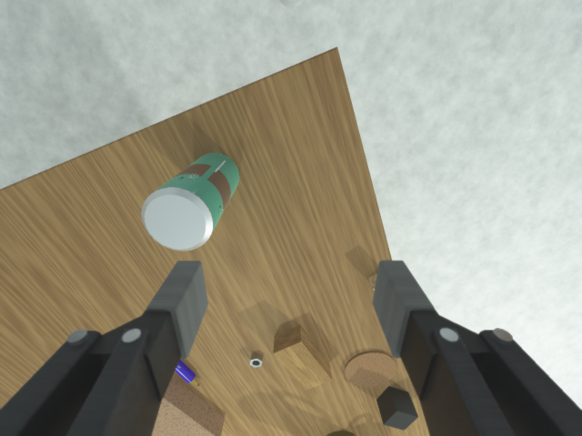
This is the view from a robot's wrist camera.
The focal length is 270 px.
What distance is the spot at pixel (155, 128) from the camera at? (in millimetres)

301 mm

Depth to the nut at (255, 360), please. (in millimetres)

444 mm

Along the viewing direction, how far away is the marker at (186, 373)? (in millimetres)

451 mm

